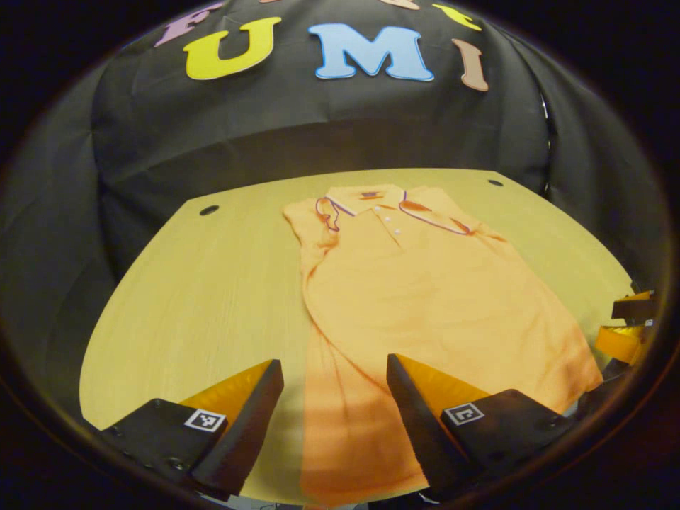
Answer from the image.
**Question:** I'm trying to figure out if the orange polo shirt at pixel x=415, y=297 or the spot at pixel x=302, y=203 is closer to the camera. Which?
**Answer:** Comparing the orange polo shirt at pixel x=415, y=297 and the spot at pixel x=302, y=203, the smaller distance from the camera belongs to the orange polo shirt at pixel x=415, y=297.

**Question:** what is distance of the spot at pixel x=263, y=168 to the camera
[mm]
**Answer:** In this image, the depth of the spot at pixel x=263, y=168 is roughly 632 mm.

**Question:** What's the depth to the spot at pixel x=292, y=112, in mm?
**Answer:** The range from the camera to the spot at pixel x=292, y=112 is 528 mm.

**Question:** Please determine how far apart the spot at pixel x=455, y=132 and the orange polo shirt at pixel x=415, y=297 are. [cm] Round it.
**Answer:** The actual distance between the spot at pixel x=455, y=132 and the orange polo shirt at pixel x=415, y=297 is close to 70 cm.

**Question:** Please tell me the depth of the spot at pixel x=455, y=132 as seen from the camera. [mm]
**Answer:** In camera coordinates, the spot at pixel x=455, y=132 has a depth of 588 mm.

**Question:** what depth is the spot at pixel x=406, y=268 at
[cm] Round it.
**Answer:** The spot at pixel x=406, y=268 has a depth from the camera of 29 cm.

